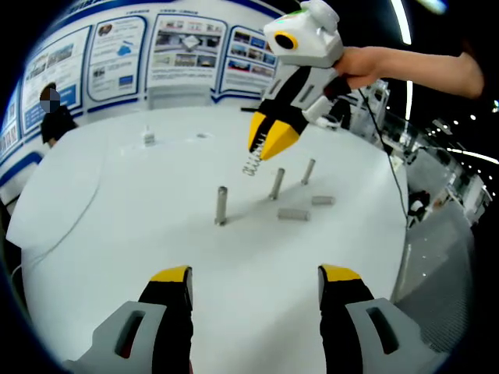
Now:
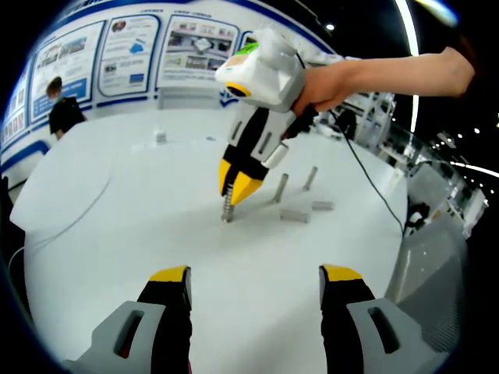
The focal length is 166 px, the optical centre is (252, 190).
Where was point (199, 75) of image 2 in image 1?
[189, 72]
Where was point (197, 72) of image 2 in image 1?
[187, 70]
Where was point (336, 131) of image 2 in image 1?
[331, 121]
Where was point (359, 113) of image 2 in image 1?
[353, 102]
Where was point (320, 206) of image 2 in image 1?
[320, 201]
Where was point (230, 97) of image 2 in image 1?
[222, 93]
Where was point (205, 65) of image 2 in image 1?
[194, 62]
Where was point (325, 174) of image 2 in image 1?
[323, 166]
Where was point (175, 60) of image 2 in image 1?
[164, 59]
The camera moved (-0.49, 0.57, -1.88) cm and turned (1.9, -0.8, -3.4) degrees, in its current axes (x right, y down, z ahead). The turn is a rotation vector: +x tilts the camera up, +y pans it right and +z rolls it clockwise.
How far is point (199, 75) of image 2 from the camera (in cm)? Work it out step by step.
In image 1: (189, 72)
Lens distortion: too large to triangulate
Depth by eye ≈ 163.1 cm
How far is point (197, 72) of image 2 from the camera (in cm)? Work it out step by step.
In image 1: (187, 70)
Lens distortion: too large to triangulate
Depth by eye ≈ 159.9 cm
